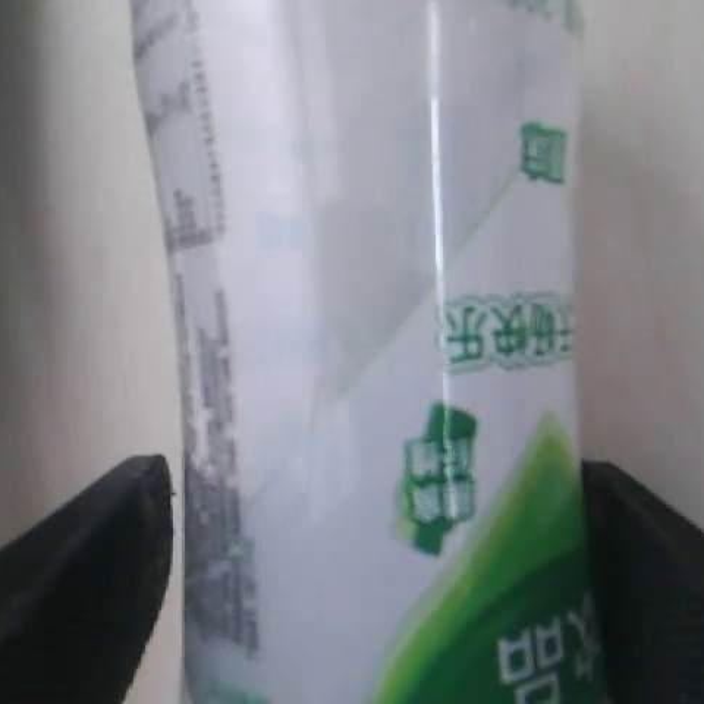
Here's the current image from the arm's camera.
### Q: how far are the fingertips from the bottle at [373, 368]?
49 millimetres

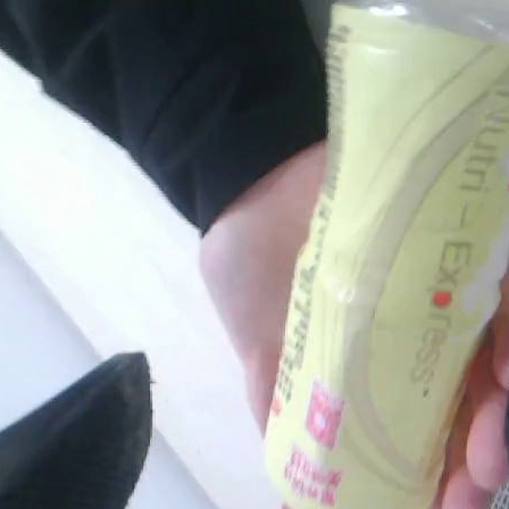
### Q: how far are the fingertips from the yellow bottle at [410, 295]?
33 millimetres

